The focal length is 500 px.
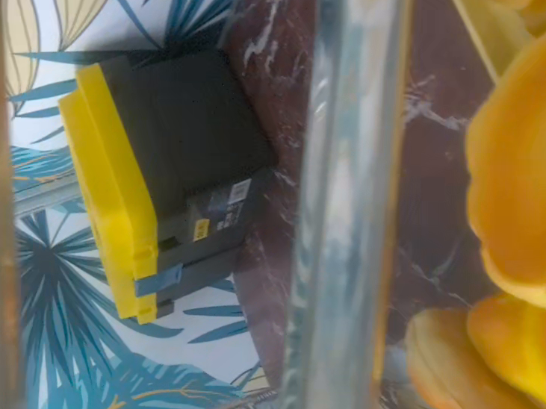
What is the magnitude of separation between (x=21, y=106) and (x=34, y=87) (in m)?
0.04

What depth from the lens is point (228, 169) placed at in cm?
47.1

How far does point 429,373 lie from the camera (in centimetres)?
21.9

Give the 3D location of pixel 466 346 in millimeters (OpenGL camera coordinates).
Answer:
(74, -53, -220)

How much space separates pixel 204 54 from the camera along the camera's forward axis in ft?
1.71

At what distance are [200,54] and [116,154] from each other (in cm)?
14.7

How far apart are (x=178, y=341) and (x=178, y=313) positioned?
43 mm

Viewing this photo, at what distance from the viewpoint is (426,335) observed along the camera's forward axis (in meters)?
0.23

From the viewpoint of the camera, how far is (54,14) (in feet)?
1.36

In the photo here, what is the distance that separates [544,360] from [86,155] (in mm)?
372

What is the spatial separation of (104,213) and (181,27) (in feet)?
0.70

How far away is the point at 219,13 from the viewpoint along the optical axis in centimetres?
53.4

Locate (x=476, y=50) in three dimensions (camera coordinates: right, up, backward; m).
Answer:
(0.091, 0.067, -0.261)

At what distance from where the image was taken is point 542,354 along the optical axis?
191 mm

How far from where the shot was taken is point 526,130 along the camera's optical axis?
0.18 metres

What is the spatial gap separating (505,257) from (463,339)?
0.05m

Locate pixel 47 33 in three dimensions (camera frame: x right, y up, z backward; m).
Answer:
(-0.209, 0.149, -0.435)

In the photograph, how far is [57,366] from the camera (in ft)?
2.44
